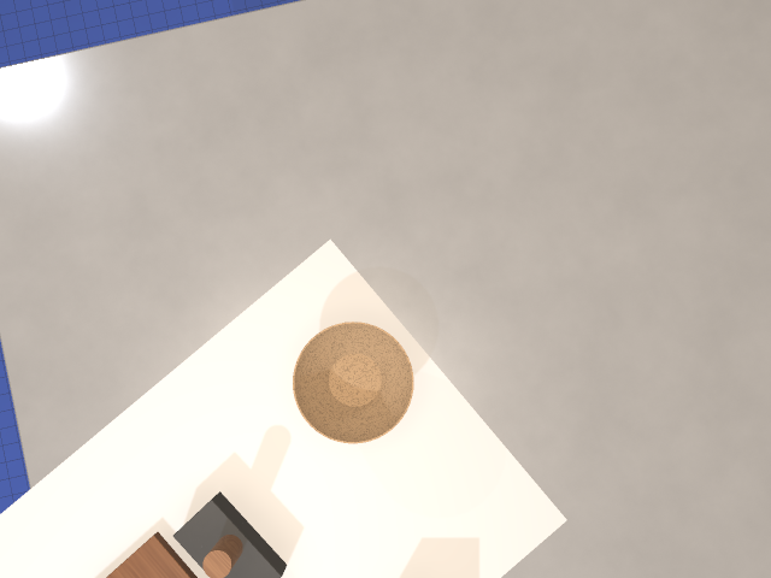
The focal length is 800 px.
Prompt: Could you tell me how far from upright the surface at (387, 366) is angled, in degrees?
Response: 40 degrees

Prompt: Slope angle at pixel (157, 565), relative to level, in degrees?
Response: 0 degrees

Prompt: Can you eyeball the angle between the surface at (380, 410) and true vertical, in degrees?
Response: 39 degrees

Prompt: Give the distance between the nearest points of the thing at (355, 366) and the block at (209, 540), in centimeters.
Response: 10.9cm

